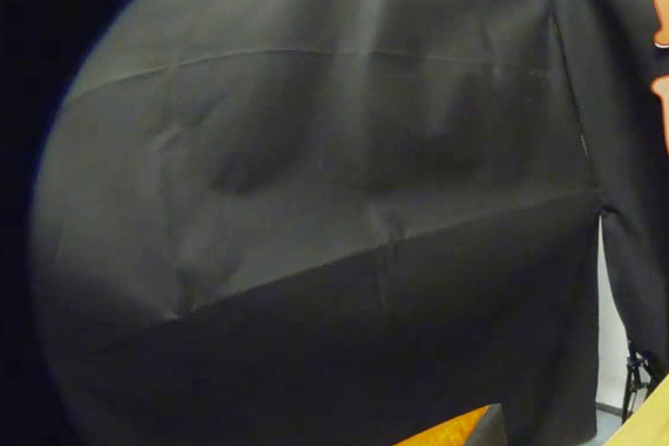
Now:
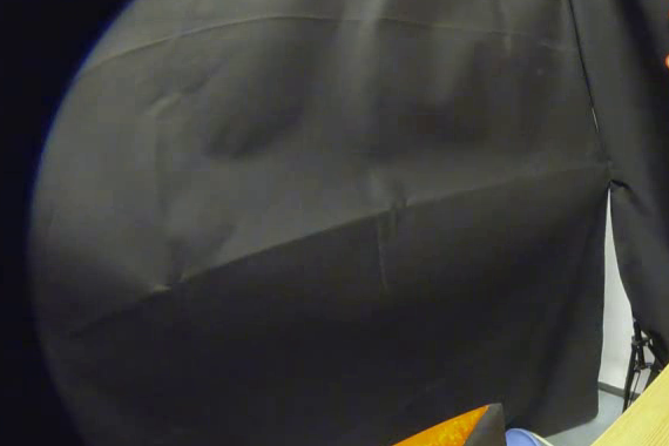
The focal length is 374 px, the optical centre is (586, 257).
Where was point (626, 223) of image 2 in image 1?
[617, 248]
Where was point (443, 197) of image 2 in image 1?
[439, 228]
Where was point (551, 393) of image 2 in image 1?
[550, 413]
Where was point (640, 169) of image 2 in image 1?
[629, 194]
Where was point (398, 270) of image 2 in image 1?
[399, 299]
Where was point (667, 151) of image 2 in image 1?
[655, 176]
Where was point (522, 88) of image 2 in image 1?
[513, 118]
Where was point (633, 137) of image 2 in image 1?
[621, 162]
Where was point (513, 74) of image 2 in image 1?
[503, 105]
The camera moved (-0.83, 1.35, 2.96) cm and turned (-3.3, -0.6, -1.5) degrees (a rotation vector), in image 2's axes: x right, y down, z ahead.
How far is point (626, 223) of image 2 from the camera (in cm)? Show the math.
Match in image 1: (617, 248)
Lens distortion: small
Corrected for the turn = (617, 248) rotated by (3.3, 0.6, 1.5) degrees = (622, 227)
Disparity in x = 622 − 626 = -4 px, too small to triangulate
Depth by eye ≈ 108.3 cm
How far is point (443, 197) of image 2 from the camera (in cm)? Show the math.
Match in image 1: (439, 228)
Lens distortion: too large to triangulate
Depth by eye ≈ 58.1 cm
